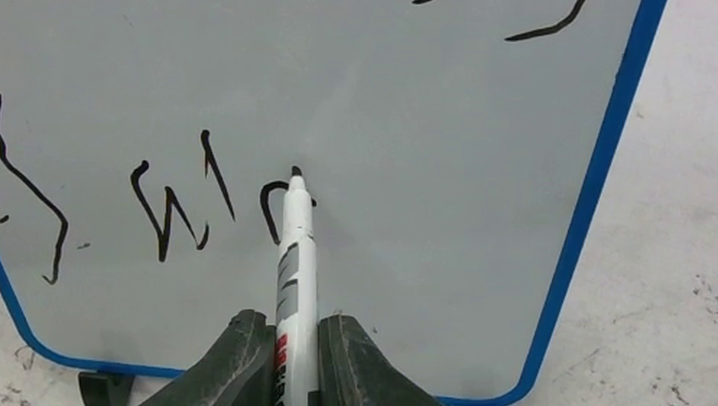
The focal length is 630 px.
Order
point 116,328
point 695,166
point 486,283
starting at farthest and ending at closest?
point 695,166 > point 116,328 > point 486,283

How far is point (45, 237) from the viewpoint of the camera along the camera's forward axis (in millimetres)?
218

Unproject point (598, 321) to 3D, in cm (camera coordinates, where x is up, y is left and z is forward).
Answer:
(-5.5, -11.0, 29.5)

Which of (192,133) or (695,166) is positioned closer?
(192,133)

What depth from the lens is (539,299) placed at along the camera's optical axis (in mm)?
214

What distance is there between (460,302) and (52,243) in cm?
14.8

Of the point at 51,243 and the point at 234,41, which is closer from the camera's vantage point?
the point at 234,41

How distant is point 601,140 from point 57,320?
210 millimetres

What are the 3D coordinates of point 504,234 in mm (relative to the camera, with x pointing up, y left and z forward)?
(-10, -45, 199)

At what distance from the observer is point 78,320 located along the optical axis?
0.243m

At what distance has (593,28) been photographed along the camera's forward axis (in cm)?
16.0

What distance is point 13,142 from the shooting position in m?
0.195

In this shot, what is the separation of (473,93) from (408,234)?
0.052m

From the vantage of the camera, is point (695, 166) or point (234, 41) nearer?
point (234, 41)

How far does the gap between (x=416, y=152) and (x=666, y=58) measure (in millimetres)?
284

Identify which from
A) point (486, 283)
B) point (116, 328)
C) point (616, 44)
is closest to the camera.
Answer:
point (616, 44)

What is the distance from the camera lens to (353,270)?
8.44 inches

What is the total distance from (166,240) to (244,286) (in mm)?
32

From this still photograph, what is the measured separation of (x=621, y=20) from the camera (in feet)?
0.520

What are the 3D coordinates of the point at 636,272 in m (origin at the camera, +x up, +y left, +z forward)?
(-0.034, -0.133, 0.311)

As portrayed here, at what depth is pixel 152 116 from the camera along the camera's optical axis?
7.31 inches

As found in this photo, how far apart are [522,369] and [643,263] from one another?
0.377 feet

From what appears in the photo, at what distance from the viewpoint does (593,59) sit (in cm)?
16.5
